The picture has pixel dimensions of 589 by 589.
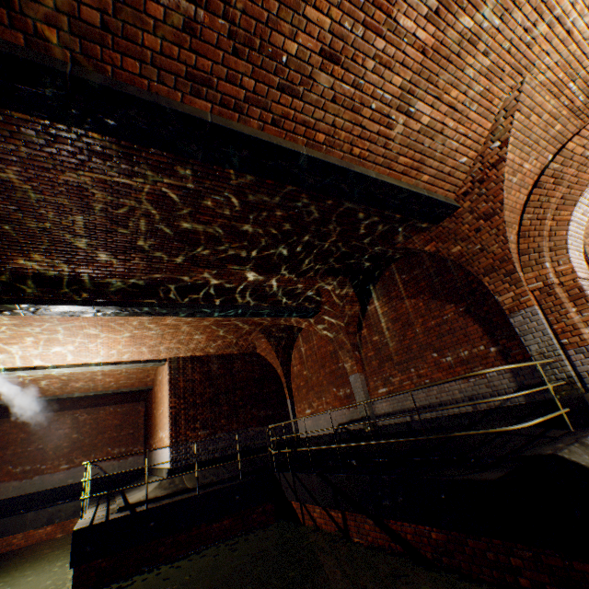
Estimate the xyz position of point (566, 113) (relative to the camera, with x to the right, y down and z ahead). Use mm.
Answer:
(4332, -2881, 4691)

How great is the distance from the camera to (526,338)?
5.41 m

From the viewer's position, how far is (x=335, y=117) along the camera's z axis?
3.76 metres

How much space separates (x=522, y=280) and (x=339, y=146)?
428cm

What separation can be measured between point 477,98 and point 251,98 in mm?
3171

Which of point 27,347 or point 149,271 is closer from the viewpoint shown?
point 149,271

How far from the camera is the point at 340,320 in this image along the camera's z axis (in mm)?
9297

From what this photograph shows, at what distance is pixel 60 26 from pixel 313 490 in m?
8.93

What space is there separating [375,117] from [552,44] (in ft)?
7.53

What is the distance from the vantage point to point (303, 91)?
3.42 metres

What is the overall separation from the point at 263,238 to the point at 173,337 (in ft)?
20.1

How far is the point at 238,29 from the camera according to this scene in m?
2.83

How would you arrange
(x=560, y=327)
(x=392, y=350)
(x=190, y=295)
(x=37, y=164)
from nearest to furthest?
(x=37, y=164), (x=560, y=327), (x=190, y=295), (x=392, y=350)

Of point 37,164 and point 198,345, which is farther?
point 198,345

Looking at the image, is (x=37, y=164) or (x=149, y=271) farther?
(x=149, y=271)

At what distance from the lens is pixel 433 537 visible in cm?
463

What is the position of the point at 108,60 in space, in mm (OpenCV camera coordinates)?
(-1727, -2170, 2729)

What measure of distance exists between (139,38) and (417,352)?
305 inches

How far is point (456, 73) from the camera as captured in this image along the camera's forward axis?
3740 mm

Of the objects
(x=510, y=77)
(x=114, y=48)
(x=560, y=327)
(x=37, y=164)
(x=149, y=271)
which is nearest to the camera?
(x=114, y=48)

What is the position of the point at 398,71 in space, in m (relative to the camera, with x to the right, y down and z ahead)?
(1.24, -2.68, 3.54)

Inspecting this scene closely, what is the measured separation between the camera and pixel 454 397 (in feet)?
22.0

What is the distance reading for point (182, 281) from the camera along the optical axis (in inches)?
268
